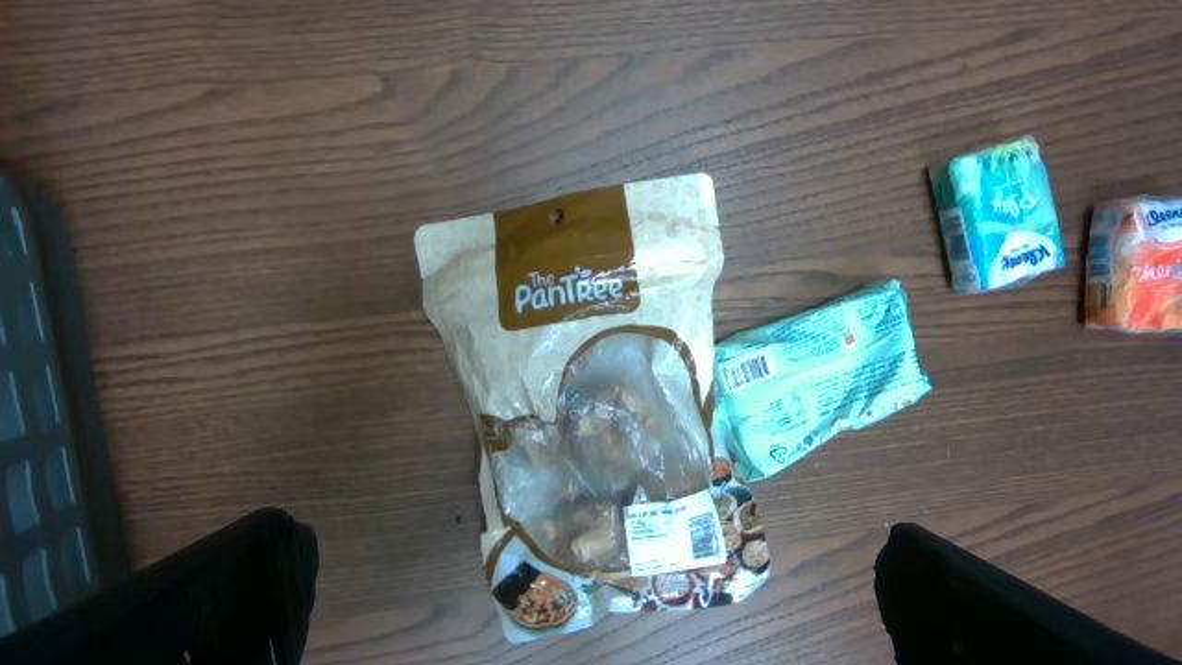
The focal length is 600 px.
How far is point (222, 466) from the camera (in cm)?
31.2
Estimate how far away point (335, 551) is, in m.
0.322
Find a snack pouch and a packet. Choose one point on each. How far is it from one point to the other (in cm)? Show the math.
Snack pouch: at (567, 279), depth ≈ 29.0 cm
Packet: at (819, 372), depth ≈ 32.0 cm
Gap across the image ≈ 14.1 cm
Depth gap = 32.0 − 29.0 = 3.0 cm
Straight-line distance = √(gap across the image² + depth gap²) = √(14.1² + 3.0²) = 14.4 cm
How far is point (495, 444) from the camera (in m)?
0.306
